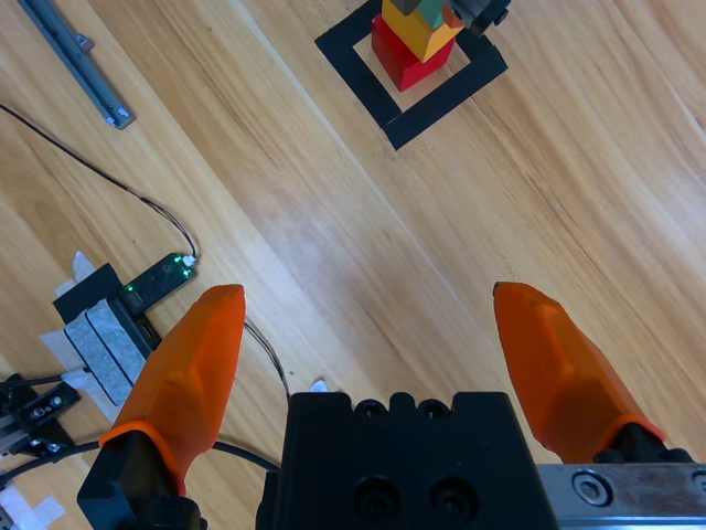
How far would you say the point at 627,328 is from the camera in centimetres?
32.7

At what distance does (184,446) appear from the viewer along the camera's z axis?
95 mm

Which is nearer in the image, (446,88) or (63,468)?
(446,88)

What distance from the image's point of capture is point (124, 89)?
1.065ft

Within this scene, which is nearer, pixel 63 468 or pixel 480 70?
pixel 480 70

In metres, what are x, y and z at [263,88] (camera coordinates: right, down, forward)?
(-0.067, -0.139, 0.322)

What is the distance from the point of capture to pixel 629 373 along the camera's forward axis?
329mm

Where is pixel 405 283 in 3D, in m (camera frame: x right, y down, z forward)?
(0.040, 0.007, 0.329)

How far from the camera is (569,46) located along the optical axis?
0.315 m

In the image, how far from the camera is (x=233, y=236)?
329 mm

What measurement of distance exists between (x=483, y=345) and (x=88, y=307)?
30.7 centimetres

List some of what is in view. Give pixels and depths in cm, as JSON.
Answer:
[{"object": "far-off red cube", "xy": [403, 61], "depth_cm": 28.0}, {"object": "metal rail", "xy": [77, 61], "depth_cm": 31.0}]

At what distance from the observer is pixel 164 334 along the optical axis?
13.19 inches

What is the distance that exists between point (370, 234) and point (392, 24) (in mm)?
140

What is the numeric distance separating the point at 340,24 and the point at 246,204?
0.494ft

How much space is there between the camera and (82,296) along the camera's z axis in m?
0.334

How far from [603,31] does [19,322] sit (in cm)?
49.7
